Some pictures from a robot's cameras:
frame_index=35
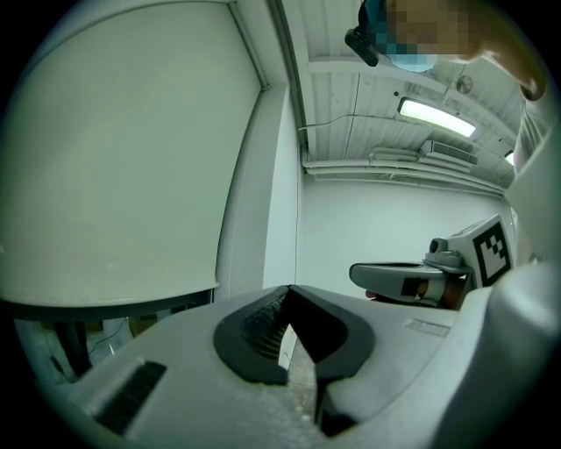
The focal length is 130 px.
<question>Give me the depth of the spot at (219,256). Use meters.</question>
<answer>~0.52 metres.</answer>
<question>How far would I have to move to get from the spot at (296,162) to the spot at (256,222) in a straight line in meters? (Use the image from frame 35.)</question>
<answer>~0.98 metres.</answer>
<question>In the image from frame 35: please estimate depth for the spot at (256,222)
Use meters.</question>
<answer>~0.52 metres.</answer>
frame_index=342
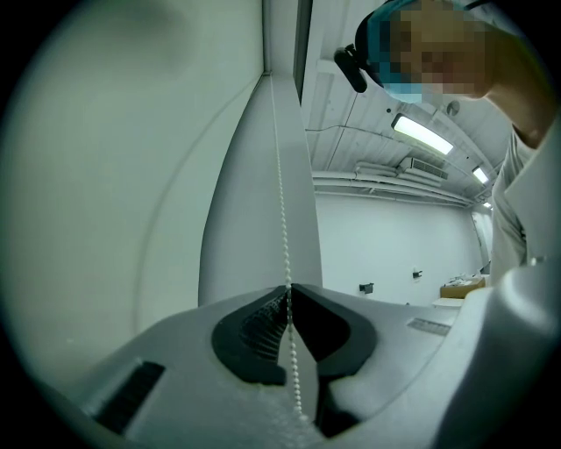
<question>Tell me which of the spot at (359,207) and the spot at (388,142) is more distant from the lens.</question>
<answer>The spot at (359,207).</answer>
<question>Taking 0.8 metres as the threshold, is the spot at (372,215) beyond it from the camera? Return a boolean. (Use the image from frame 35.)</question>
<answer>True</answer>
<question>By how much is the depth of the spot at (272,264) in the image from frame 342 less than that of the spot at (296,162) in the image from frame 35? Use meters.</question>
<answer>1.04 metres.</answer>
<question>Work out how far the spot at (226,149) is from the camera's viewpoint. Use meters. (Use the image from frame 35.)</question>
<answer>~0.50 metres.</answer>
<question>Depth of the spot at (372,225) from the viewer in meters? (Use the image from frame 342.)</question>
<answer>~1.84 metres.</answer>
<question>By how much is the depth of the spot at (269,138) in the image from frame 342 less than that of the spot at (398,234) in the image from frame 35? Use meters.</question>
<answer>1.29 metres.</answer>
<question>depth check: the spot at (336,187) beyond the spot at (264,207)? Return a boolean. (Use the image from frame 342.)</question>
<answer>True</answer>
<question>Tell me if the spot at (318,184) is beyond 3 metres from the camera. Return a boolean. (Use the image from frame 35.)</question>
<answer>False</answer>
